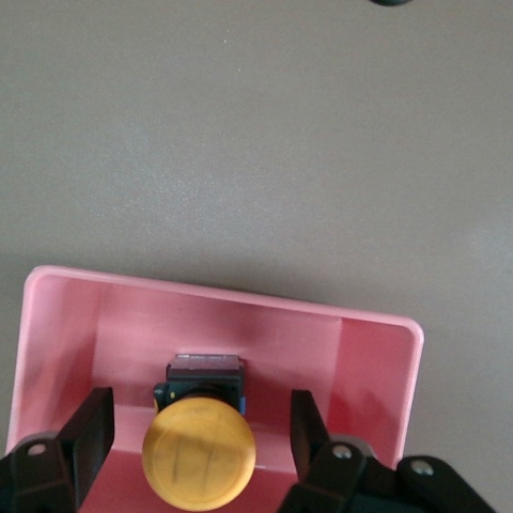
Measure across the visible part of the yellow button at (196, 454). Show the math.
True span ~ 3.7 cm
Edges: (142, 454), (254, 454)
Span in pixels = 254 - 142 = 112 px
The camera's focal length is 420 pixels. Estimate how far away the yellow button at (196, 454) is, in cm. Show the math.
Distance from the camera = focal length * true span / span in pixels = 420 * 3.7 / 112 = 13.9 cm
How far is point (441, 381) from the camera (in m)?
0.224
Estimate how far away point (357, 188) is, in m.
0.218
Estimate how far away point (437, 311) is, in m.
0.222
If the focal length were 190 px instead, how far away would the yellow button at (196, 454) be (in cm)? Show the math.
Distance from the camera = focal length * true span / span in pixels = 190 * 3.7 / 112 = 6.3 cm
